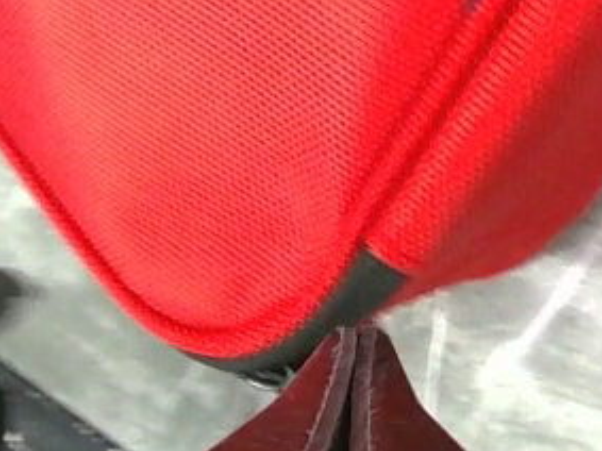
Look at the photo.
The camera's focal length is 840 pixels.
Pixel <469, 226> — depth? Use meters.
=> Approximately 0.15 m.
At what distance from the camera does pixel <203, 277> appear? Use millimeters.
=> I'd estimate 166 mm.
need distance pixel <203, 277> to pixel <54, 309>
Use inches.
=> Around 10 in, point to point.
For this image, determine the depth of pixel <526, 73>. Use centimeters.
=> The camera is 13 cm from pixel <526, 73>.
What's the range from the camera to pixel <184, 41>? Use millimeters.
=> 157 mm, roughly.
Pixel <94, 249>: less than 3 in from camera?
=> no
